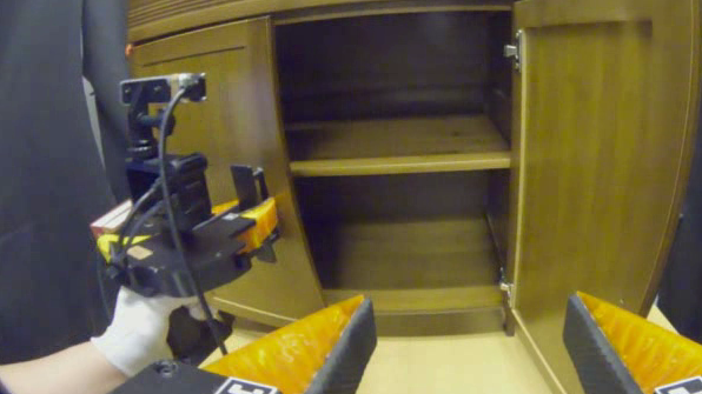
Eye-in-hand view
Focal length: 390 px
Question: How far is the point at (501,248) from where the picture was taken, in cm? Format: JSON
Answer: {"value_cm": 57.9}

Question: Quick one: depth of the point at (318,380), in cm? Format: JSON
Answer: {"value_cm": 10.2}

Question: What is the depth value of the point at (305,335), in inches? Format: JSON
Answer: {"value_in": 5.0}

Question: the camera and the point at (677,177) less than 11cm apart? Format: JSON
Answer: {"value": false}

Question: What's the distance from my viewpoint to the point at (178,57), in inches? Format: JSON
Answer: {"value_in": 17.6}

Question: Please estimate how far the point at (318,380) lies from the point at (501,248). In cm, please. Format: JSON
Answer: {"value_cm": 54.4}

